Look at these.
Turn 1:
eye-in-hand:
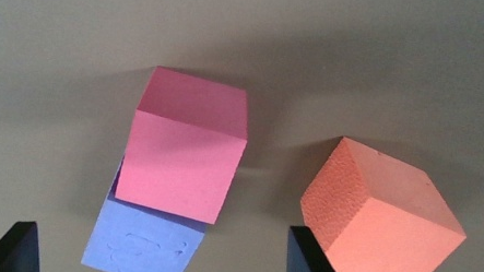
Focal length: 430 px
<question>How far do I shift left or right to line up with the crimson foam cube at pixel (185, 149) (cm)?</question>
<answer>Right: 0.8 cm</answer>
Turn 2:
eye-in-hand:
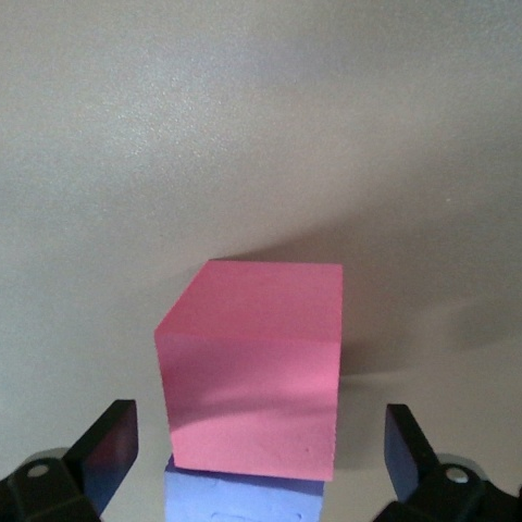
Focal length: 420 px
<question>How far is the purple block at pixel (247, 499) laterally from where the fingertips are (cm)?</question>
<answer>Left: 0.5 cm</answer>
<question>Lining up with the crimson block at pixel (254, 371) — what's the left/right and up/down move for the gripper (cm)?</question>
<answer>Left: 0.1 cm, then up: 3.1 cm</answer>
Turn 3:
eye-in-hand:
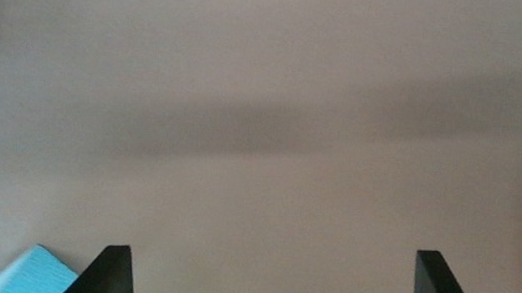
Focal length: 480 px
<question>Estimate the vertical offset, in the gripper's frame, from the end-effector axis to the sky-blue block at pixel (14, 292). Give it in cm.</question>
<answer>Down: 7.5 cm</answer>
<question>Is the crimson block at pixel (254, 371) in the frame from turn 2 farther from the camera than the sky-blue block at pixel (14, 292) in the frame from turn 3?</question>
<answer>No</answer>
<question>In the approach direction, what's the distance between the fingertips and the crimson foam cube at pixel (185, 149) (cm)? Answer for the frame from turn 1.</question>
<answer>About 6.0 cm</answer>
